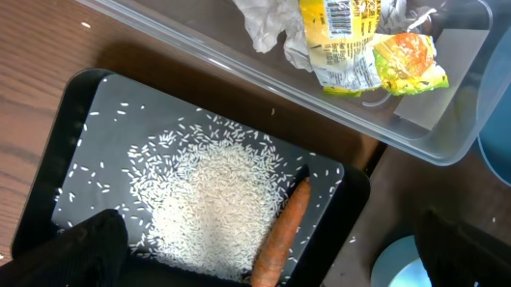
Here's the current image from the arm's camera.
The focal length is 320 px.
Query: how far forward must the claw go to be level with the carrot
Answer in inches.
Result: That'd be 5.9 inches.
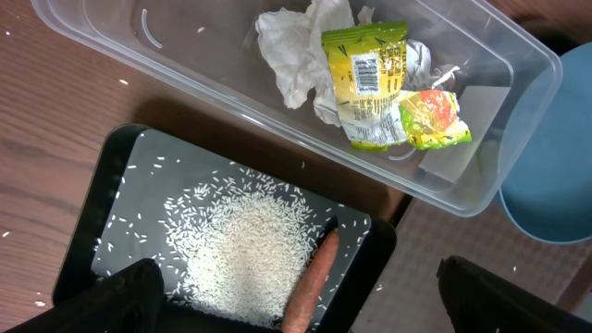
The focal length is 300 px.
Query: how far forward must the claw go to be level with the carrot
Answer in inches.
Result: That'd be 6.0 inches.
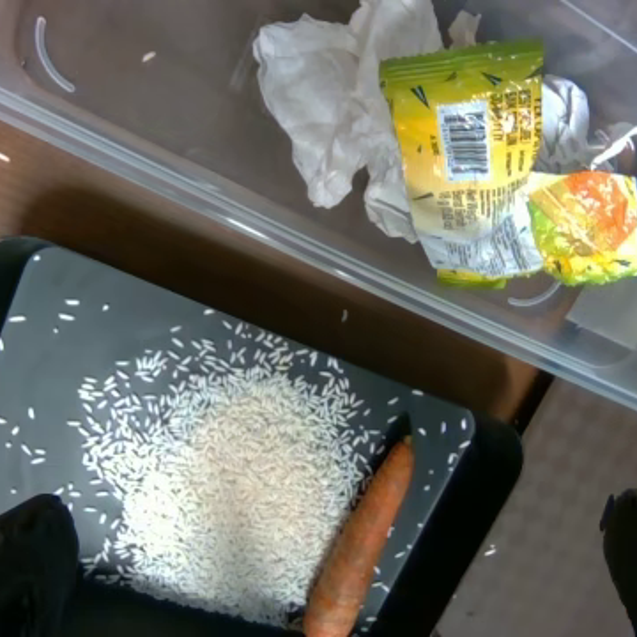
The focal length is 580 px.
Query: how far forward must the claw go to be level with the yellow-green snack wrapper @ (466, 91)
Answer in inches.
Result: That'd be 5.8 inches.
